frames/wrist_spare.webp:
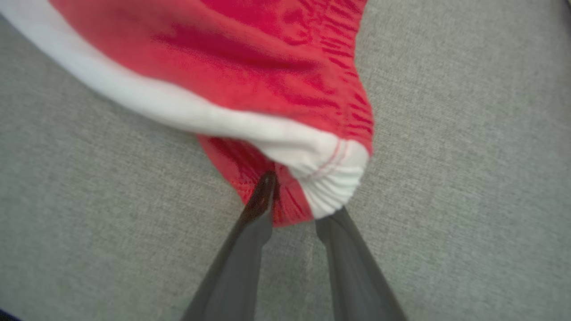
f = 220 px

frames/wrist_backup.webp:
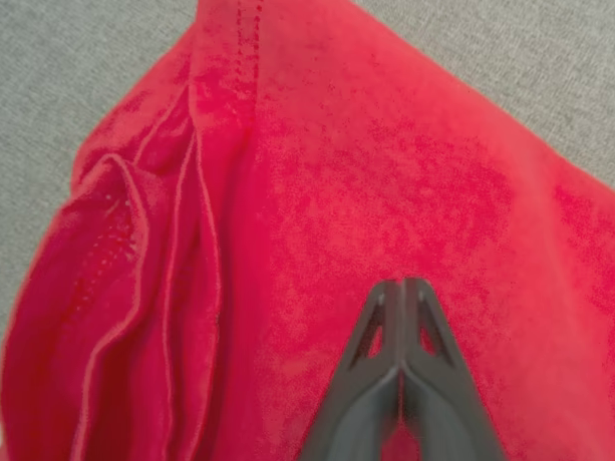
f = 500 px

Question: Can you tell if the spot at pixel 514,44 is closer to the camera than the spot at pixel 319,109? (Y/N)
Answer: N.

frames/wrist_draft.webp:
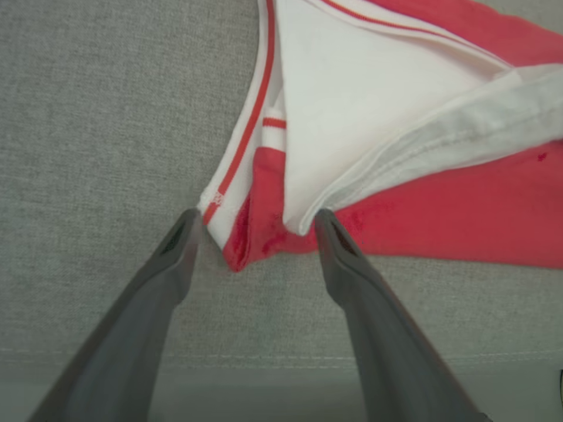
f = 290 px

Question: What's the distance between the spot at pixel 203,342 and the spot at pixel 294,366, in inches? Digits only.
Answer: 1.9

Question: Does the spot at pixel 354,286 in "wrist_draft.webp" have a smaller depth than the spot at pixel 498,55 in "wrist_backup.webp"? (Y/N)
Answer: Y.

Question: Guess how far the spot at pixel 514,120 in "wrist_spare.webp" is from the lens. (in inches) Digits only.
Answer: 4.3

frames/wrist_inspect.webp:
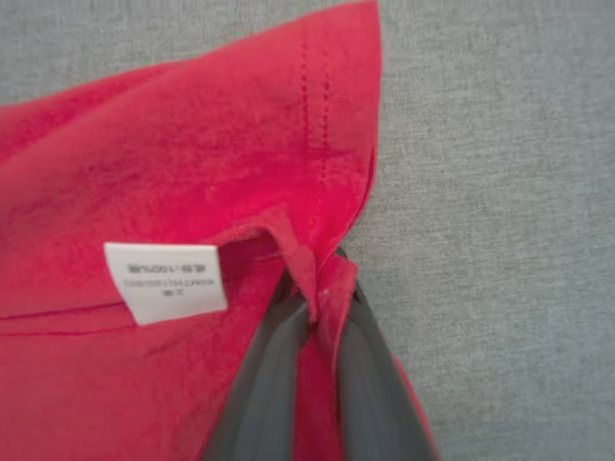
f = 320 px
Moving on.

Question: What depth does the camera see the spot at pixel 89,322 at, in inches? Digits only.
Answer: 4.0

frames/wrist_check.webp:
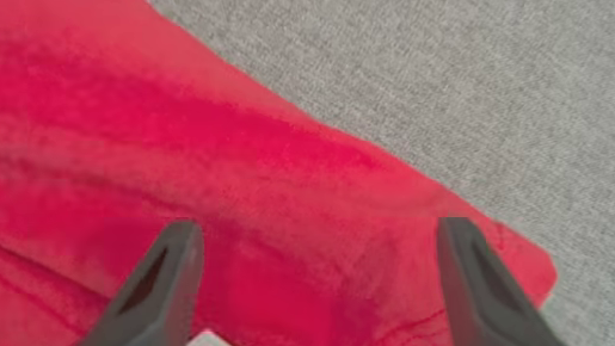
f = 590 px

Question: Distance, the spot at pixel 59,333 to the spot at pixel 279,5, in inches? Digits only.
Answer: 4.1

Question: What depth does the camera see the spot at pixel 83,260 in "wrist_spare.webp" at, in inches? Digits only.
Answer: 3.8

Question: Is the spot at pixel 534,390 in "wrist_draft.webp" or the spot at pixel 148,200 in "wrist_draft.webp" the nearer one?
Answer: spot at pixel 148,200 in "wrist_draft.webp"

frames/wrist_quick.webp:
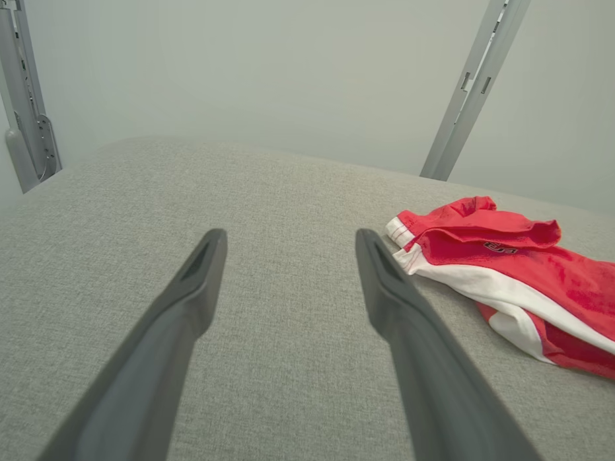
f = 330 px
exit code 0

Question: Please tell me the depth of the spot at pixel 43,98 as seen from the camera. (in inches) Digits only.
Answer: 28.3

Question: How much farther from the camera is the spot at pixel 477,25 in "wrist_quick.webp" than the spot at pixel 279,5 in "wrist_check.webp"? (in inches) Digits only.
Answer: 19.1

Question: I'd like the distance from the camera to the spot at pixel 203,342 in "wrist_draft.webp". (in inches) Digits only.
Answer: 5.0

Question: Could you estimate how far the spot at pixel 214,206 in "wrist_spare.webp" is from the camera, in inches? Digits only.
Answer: 3.8

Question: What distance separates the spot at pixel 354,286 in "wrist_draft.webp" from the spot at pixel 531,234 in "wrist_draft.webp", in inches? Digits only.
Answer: 6.0

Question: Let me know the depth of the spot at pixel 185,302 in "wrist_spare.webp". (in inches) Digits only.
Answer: 3.8

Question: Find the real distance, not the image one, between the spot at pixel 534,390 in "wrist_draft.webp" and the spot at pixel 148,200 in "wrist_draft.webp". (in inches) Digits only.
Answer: 10.5

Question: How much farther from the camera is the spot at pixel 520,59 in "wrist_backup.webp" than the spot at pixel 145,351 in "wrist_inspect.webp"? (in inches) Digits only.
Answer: 2.5

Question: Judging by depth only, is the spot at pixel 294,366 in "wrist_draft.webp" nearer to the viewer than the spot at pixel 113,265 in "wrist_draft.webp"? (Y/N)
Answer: N.

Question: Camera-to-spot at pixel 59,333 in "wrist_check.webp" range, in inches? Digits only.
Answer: 5.7

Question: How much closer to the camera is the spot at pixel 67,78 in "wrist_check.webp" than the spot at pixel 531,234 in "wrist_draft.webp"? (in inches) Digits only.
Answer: 1.3

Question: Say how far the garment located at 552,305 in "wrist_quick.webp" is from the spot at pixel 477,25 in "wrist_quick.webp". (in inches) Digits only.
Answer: 25.2

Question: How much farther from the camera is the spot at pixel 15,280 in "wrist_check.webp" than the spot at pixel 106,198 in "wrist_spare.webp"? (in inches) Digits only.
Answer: 1.8

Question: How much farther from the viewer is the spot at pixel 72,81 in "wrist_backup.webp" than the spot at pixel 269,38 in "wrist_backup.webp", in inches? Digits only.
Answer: 2.3

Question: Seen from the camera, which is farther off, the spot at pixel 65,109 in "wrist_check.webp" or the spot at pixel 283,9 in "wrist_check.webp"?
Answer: spot at pixel 283,9 in "wrist_check.webp"

